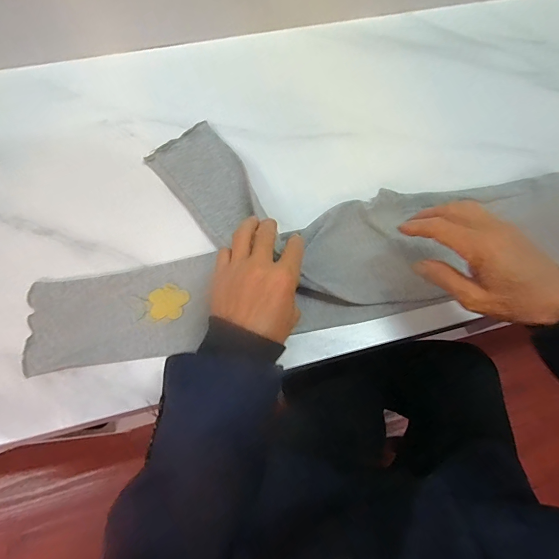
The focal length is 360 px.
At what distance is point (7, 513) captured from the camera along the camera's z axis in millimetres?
973

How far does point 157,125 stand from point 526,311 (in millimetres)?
457

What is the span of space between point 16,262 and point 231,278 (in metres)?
0.253

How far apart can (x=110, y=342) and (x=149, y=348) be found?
39mm

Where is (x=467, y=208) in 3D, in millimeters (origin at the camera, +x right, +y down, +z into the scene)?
(170, -64, 317)

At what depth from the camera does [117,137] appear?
455mm

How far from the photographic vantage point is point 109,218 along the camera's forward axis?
42.1cm

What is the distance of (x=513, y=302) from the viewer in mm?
271

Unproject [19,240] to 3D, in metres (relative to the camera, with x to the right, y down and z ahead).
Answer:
(-0.286, -0.043, 0.402)

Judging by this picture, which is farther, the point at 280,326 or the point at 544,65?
the point at 544,65

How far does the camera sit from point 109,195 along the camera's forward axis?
0.431 m

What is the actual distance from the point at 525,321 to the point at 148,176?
16.37 inches

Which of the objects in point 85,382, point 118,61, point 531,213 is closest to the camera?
point 85,382

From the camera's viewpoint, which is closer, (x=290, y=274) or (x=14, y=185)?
(x=290, y=274)

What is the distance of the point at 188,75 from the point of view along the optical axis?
1.586ft

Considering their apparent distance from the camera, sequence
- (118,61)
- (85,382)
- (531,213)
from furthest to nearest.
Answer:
1. (118,61)
2. (531,213)
3. (85,382)

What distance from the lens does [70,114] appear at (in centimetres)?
45.6

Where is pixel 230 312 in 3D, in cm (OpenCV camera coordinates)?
(-4.0, 2.7, 29.8)

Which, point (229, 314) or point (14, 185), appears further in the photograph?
point (14, 185)

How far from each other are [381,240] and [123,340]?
11.60 inches

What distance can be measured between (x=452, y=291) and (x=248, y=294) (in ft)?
0.563

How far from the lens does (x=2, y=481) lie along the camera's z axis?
0.976 metres

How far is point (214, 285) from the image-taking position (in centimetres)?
31.9
